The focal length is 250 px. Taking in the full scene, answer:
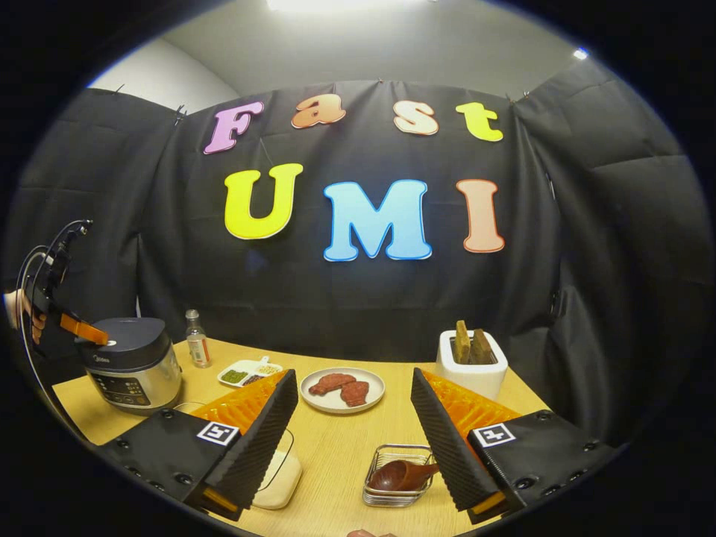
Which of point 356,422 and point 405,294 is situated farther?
point 405,294

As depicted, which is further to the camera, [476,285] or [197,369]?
[476,285]

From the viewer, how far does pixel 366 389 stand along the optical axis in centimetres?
50.5

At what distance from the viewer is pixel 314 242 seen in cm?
77.2

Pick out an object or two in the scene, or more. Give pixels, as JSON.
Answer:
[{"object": "desk", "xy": [341, 455]}, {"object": "rice cooker", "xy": [132, 362]}, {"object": "wire chopstick holder", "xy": [391, 501]}]

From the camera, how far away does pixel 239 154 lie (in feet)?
2.54

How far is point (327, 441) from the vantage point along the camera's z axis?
324 mm

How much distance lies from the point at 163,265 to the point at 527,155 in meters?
1.62

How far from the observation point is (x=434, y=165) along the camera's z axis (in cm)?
75.8

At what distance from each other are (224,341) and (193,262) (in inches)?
14.97

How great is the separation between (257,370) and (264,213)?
1.927ft

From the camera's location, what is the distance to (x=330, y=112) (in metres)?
0.77

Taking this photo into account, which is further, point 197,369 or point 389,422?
point 197,369

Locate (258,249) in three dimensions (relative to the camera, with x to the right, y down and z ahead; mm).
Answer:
(-350, -77, 780)

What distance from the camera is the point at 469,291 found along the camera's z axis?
0.75 meters

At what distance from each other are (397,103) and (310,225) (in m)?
0.73

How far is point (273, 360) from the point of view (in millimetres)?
677

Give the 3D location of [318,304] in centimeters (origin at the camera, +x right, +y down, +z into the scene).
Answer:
(-13.3, 13.7, 77.4)
